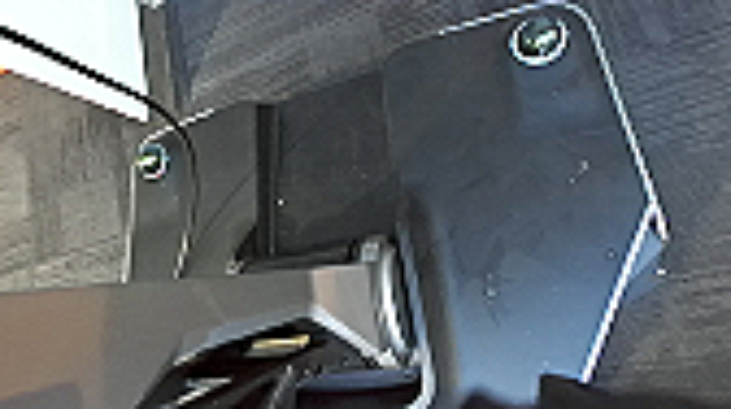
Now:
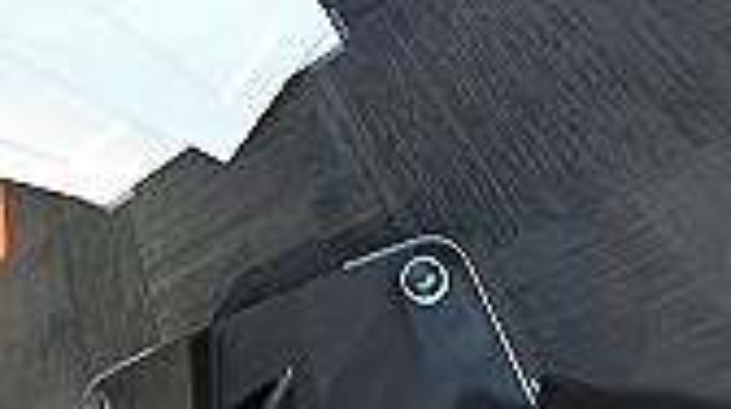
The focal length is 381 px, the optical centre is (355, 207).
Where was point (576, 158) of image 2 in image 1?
out of view
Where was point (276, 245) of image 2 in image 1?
[333, 56]
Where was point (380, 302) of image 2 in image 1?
[479, 65]
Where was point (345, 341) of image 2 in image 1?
[433, 102]
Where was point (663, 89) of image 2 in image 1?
out of view
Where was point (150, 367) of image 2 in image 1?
[210, 128]
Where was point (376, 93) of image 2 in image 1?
out of view
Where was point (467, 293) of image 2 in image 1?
[585, 57]
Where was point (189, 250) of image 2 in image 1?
[236, 53]
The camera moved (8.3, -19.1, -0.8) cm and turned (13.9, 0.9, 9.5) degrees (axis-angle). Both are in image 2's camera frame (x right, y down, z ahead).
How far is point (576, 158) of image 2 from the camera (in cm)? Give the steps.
Match in image 1: out of view, so can't triangulate
Depth by eye ≈ 68.7 cm
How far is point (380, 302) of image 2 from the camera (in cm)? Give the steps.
Match in image 1: (479, 65)
Lens distortion: small
Without the rotation = (479, 65) rotated by (-13.9, -0.9, -9.5) degrees = (449, 147)
Parallax in y = 147 − 302 = -155 px
Pixels from centre = 147 − 207 = -60 px
Depth = (focal length × move down − pixels from centre × move ahead) ÷ parallax = (381 × (-19.1) − (-60) × (-0.8)) ÷ (-155) = (-7277.1 − 48) ÷ (-155) = -7325.1 ÷ (-155) = 47.3 cm
